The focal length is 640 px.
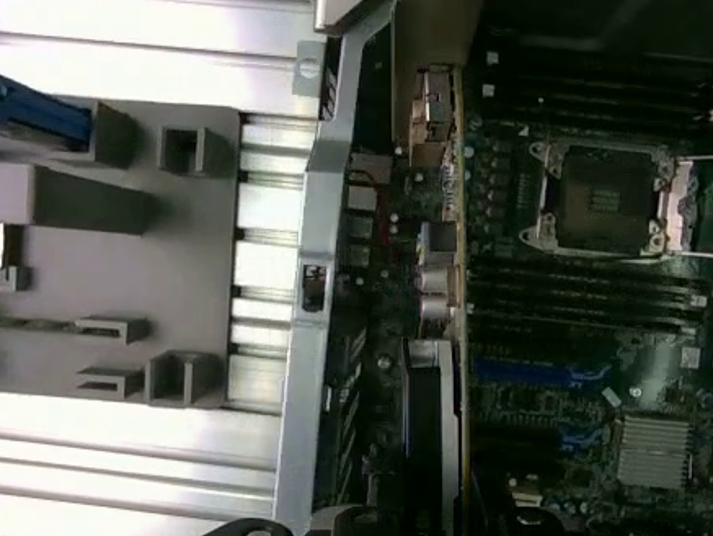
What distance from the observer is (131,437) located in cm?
47.3

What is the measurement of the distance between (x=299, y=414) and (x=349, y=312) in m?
0.110

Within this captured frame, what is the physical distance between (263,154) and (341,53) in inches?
6.90

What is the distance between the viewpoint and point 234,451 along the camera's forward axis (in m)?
0.463

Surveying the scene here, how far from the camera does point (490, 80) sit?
0.405m

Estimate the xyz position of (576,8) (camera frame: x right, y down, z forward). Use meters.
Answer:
(0.119, -0.140, 0.340)

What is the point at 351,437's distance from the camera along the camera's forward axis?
0.396 metres

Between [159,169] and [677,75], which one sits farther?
[159,169]

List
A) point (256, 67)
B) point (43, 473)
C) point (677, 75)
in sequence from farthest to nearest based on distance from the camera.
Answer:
point (43, 473) → point (256, 67) → point (677, 75)

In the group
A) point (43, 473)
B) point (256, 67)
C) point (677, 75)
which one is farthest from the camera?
point (43, 473)

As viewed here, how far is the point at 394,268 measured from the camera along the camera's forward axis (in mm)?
422

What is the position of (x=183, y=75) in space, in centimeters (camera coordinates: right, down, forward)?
(-12.0, -13.4, 45.8)

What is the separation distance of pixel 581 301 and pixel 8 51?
0.436 meters

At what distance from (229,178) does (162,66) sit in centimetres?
9.3

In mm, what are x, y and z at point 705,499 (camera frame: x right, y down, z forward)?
(231, 153, 406)

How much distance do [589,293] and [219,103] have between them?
0.928 feet

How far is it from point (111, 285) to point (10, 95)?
0.160 metres

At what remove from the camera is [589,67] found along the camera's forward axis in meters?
0.404

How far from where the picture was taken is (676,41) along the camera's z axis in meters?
0.370

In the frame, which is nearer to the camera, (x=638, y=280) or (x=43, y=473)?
(x=638, y=280)

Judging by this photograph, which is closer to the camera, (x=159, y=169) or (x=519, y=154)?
(x=519, y=154)

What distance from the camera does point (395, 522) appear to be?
0.358 feet

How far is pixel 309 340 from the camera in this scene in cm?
27.7
